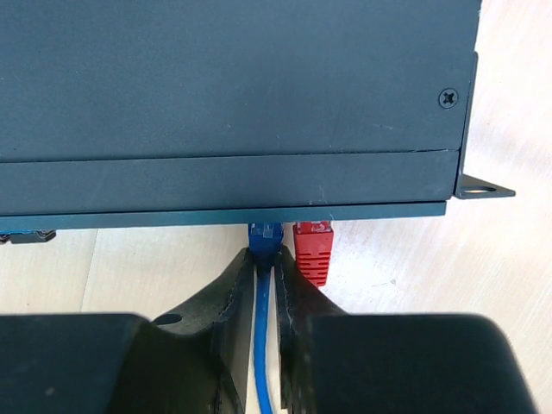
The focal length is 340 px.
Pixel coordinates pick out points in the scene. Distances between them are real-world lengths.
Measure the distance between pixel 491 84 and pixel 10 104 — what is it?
17.6 centimetres

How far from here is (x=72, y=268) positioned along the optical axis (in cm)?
15.4

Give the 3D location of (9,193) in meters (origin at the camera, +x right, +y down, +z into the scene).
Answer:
(-0.081, -0.005, 0.102)

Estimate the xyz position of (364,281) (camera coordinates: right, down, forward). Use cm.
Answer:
(4.3, 3.6, 16.9)

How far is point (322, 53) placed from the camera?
0.314 feet

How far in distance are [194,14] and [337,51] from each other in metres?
0.040

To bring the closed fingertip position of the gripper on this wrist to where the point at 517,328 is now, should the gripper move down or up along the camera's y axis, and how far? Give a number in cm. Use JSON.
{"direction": "down", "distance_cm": 4.6}

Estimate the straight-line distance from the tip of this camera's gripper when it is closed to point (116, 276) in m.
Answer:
0.071

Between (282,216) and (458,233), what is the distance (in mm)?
102

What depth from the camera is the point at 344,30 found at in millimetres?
94

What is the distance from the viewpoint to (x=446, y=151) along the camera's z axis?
0.107 m

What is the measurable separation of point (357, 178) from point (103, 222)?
82mm

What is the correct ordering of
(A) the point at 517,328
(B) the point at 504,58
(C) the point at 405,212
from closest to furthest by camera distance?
(C) the point at 405,212 < (B) the point at 504,58 < (A) the point at 517,328

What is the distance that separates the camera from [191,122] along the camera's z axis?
0.326 ft

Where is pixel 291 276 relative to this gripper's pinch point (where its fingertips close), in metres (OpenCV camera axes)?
(0.010, 0.002, -0.043)

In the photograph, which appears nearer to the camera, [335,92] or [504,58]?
[335,92]

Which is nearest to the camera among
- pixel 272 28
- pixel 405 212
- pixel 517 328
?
pixel 272 28

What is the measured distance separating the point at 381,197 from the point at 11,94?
0.368 feet

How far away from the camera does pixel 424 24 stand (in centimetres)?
9.5

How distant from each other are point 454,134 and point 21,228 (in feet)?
0.457

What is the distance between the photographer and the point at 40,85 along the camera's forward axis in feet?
0.306

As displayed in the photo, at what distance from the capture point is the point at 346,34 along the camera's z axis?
9.5 centimetres

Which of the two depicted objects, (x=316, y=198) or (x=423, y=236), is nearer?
(x=316, y=198)

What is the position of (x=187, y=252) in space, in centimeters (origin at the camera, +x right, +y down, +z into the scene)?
(-4.1, 2.0, 15.7)

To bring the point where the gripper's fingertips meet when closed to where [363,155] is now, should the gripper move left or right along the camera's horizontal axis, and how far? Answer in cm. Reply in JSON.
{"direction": "right", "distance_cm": 3.2}

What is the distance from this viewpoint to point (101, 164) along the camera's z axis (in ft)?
0.332

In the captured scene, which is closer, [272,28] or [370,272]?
[272,28]
